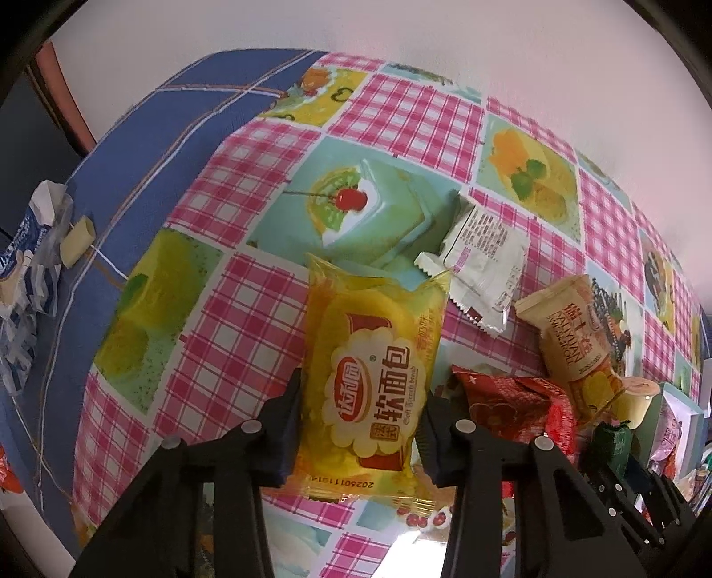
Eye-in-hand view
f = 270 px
In this picture, how far from the camera is the spot at x=368, y=320? Roughly is fine. around 86 millimetres
In this picture, how far from the camera is the white sachet at x=484, y=257? Roughly is fine. around 141 millimetres
In this picture, how far from the camera is the yellow soft-bread packet at x=374, y=355? Roughly is fine. around 83 millimetres
In this picture, how far from the camera is the spot at x=569, y=174? Roughly is fine. around 193 millimetres
In this picture, how far from the camera is the spot at x=446, y=505? Roughly is fine. around 117 millimetres
In this picture, how far from the camera is the spot at x=205, y=397? Roughly is fine. around 125 millimetres
How far does the spot at x=395, y=337 lie from the point of view of this shot? Roughly is fine. around 85 millimetres
